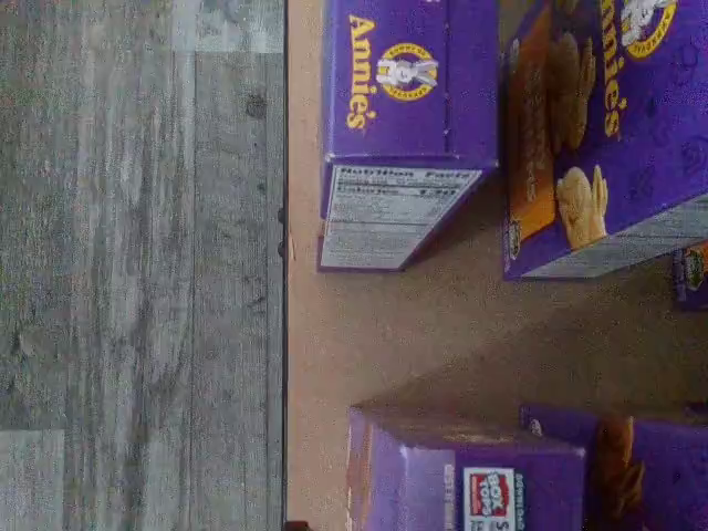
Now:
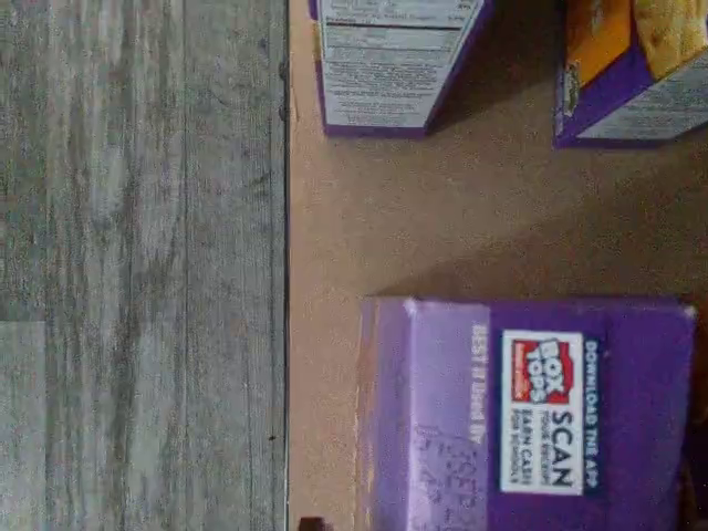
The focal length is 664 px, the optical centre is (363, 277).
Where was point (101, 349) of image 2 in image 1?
[114, 453]
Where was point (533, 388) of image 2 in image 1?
[484, 506]
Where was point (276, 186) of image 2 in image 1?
[271, 305]
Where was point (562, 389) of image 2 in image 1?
[502, 506]
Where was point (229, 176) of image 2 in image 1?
[231, 298]
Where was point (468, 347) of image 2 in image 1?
[442, 479]
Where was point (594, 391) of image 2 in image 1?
[522, 507]
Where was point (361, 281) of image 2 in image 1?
[348, 393]
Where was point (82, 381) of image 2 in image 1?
[96, 483]
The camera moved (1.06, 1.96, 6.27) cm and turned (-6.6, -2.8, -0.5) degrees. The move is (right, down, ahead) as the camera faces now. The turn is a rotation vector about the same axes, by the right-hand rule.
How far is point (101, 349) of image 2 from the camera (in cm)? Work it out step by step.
Match in image 1: (114, 453)
Lens distortion: small
Without the rotation = (114, 453) rotated by (6.6, 2.8, 0.5) degrees = (154, 369)
Disparity in x = 154 - 101 = 53 px
Pixels from centre = 154 - 363 = -209 px
Depth = (focal length * move right - pixels from centre * move ahead) / disparity = (664 * 1.06 - (-209) * 6.27) / 53 = (703.84 - (-1310.43)) / 53 = 2014.27 / 53 = 38.0 cm
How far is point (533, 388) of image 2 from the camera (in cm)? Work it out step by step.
Match in image 1: (484, 506)
Lens distortion: small
Without the rotation = (484, 506) rotated by (6.6, 2.8, 0.5) degrees = (512, 426)
Disparity in y = 426 - 388 = 38 px
Pixels from centre = 426 - 277 = 149 px
Depth = (focal length * move down - pixels from centre * move ahead) / disparity = (664 * 1.96 - 149 * 6.27) / 38 = (1301.44 - 934.23) / 38 = 367.21 / 38 = 9.7 cm
